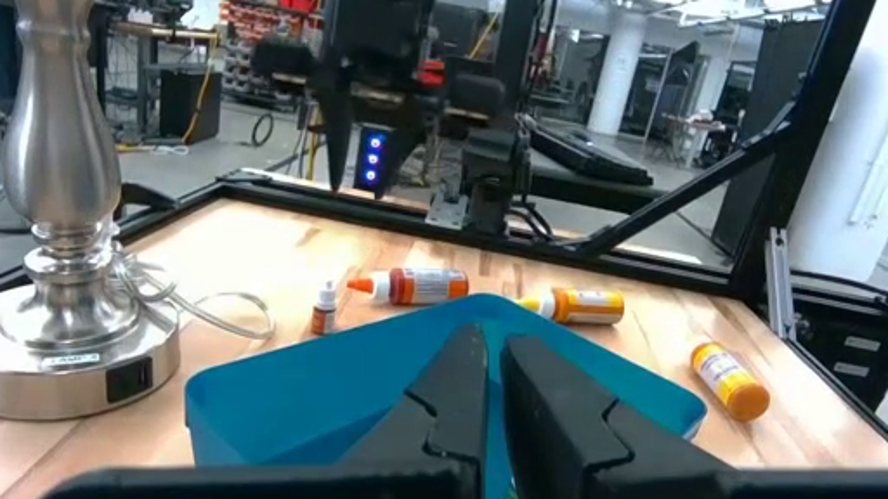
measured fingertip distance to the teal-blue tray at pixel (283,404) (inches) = 10.2
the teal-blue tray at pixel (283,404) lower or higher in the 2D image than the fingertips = lower
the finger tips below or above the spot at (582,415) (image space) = above
